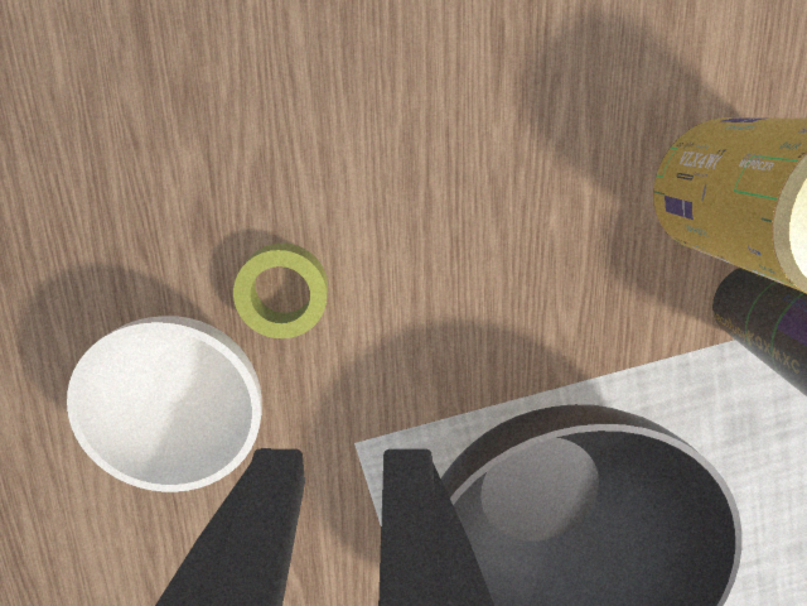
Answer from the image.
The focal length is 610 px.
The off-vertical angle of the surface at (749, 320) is 6 degrees.
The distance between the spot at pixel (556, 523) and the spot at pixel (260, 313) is 24 cm.
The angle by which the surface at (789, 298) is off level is 84 degrees.
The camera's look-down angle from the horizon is 72 degrees.
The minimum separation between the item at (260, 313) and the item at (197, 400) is 1 cm.
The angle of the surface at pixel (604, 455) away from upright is 54 degrees.
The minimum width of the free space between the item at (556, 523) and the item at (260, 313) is 11 cm.
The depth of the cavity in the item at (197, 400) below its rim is 4 cm.
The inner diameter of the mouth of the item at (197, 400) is 9 cm.
